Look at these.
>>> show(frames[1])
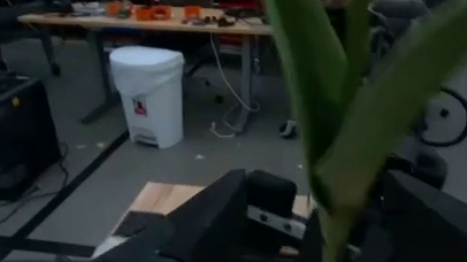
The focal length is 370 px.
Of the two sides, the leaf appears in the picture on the right.
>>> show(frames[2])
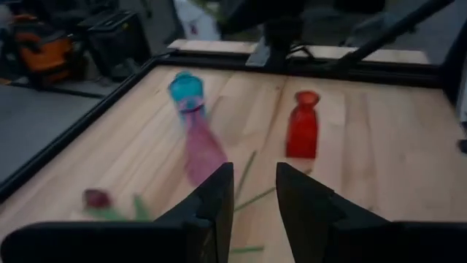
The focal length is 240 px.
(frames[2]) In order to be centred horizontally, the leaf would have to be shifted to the right.
